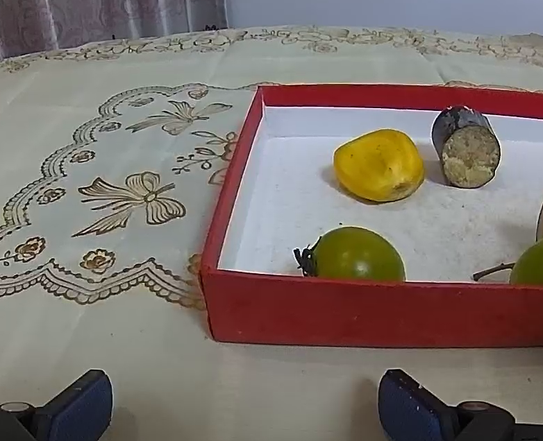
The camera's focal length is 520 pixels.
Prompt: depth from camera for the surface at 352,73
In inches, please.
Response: 18.0 inches

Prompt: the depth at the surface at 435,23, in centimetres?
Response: 113.2 centimetres

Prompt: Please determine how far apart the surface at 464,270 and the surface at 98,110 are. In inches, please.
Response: 12.8 inches

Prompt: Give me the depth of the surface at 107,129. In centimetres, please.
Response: 37.5 centimetres

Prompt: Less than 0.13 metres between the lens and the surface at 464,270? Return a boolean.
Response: false

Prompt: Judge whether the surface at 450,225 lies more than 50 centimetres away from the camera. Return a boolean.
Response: false

